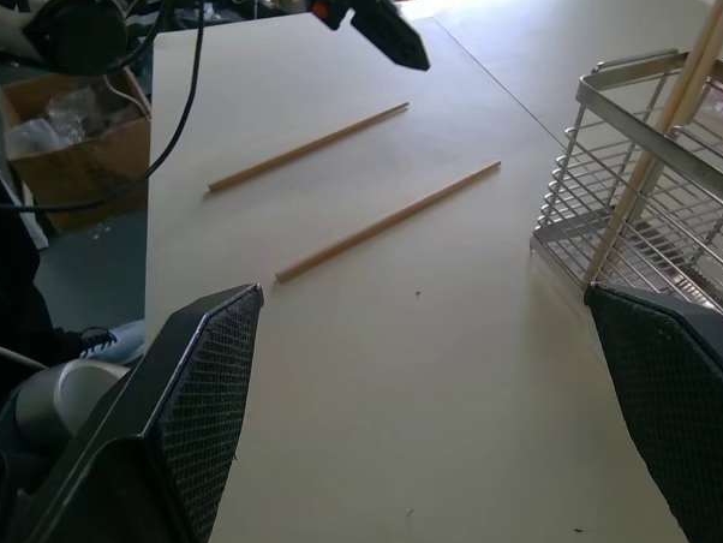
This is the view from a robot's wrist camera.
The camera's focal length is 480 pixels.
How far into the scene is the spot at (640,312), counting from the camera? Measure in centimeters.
about 8.3 cm
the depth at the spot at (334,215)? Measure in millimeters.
about 407 mm
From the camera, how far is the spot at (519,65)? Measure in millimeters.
about 585 mm
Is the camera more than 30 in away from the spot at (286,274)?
nope
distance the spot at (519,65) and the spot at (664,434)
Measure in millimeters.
about 600 mm
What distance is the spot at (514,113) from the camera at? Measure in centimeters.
about 51.3 cm
